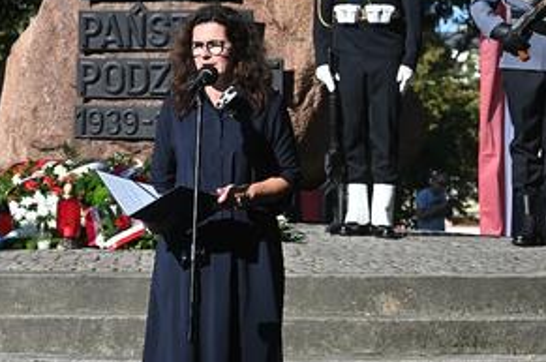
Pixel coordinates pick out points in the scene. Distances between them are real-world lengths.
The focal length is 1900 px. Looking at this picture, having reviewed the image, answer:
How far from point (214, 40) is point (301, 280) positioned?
352 cm

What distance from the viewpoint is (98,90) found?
15.0 meters

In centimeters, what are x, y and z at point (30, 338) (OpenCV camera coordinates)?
(-131, 86, 1027)

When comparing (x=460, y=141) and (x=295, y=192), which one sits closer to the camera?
(x=295, y=192)

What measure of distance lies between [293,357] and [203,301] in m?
3.12

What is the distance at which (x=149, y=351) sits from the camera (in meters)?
7.23

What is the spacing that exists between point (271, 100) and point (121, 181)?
0.83 metres

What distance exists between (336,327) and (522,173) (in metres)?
3.24

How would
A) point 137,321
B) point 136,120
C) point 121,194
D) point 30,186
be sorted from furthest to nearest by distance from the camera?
point 136,120 → point 30,186 → point 137,321 → point 121,194

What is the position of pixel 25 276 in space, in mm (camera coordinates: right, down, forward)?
(-1388, 537, 10612)

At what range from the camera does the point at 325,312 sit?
34.8ft

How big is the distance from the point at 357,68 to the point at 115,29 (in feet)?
8.67

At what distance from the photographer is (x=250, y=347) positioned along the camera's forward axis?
23.3ft

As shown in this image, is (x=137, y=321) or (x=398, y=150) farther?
(x=398, y=150)

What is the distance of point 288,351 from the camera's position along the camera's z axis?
33.6 ft

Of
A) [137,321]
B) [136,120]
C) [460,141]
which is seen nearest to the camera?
[137,321]

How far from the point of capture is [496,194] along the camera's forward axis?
18.2 metres

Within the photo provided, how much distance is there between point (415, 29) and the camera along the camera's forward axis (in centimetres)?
1307

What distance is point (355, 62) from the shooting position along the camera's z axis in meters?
13.2

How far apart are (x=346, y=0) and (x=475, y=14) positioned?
921mm

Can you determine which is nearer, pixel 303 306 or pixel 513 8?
pixel 303 306

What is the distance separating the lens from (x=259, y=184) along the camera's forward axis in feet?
23.6

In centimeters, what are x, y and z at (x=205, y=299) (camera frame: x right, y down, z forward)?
(-25, 44, 712)
